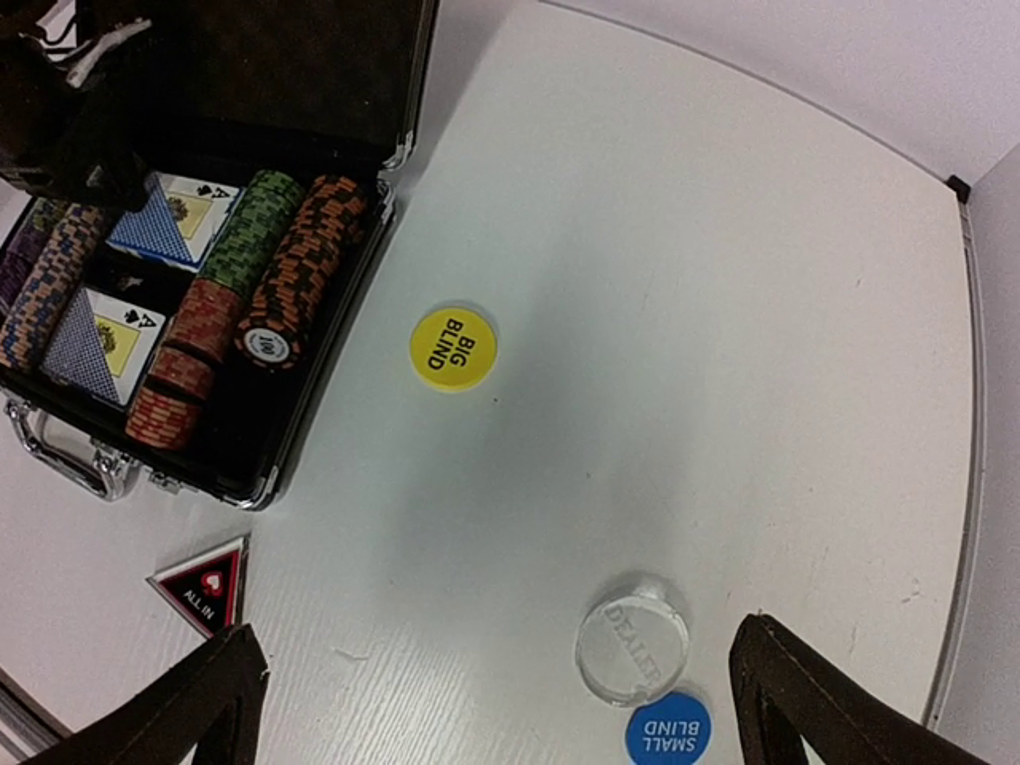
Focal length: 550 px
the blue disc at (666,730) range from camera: 0.25 m.
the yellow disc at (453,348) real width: 0.05 m.
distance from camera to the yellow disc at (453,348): 0.32 m.
